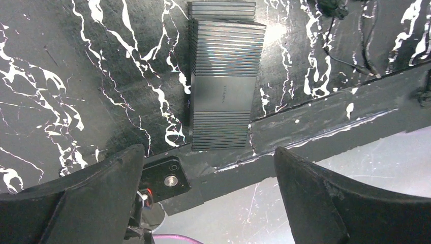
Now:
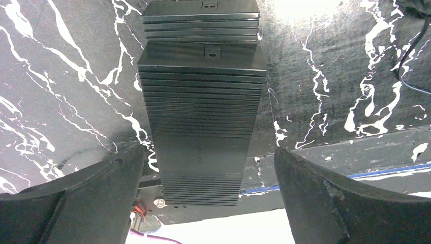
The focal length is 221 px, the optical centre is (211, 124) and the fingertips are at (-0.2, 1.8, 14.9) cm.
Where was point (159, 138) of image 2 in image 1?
[201, 78]
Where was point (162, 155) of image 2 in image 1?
[200, 95]
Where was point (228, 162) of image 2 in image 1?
[243, 99]
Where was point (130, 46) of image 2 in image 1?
[169, 29]
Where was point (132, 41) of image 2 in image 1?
[172, 27]
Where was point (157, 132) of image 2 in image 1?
[199, 73]
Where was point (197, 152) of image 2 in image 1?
[223, 91]
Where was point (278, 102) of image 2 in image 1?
[262, 72]
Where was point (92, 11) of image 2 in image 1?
[149, 5]
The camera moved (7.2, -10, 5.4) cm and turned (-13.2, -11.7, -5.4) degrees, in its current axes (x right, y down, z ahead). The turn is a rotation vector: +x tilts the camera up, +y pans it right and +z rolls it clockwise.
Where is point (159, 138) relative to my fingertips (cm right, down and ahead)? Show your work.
Match in image 1: (201, 78)
Lens distortion: small
Without the rotation = (201, 78) rotated by (13.2, 11.7, 5.4) degrees = (255, 21)
Parallax in y = 21 - 138 = -117 px
Pixels from centre = 21 - 124 = -103 px
Depth = (focal length · move down - pixels from centre · move ahead) / parallax = (221 · (-10) - (-103) · 5.4) / (-117) = (-2210 - (-556.2)) / (-117) = -1653.8 / (-117) = 14.1 cm
Right of the camera = (x - centre x) · depth / focal length = (159 - 211) · 14.1 / 221 = -3.3 cm
Down from the camera = (y - centre y) · depth / focal length = (138 - 124) · 14.1 / 221 = 0.9 cm
From the fingertips = (right, down, depth) - fingertips = (-3.3, 0.9, 14.1) - (-0.2, 1.8, 14.9) = (-3.1, -0.9, -0.8) cm
If I closed now, would that point be between the fingertips? maybe
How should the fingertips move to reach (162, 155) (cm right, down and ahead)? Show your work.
Match in image 1: (200, 95)
Lens distortion: small
Without the rotation = (200, 95) rotated by (13.2, 11.7, 5.4) degrees = (252, 41)
Parallax in y = 41 - 155 = -114 px
Pixels from centre = 41 - 124 = -83 px
Depth = (focal length · move down - pixels from centre · move ahead) / parallax = (221 · (-10) - (-83) · 5.4) / (-114) = (-2210 - (-448.2)) / (-114) = -1761.8 / (-114) = 15.5 cm
Right of the camera = (x - centre x) · depth / focal length = (162 - 211) · 15.5 / 221 = -3.4 cm
Down from the camera = (y - centre y) · depth / focal length = (155 - 124) · 15.5 / 221 = 2.2 cm
From the fingertips = (right, down, depth) - fingertips = (-3.4, 2.2, 15.5) - (-0.2, 1.8, 14.9) = (-3.2, 0.4, 0.6) cm
If I closed now, would that point be between the fingertips? maybe
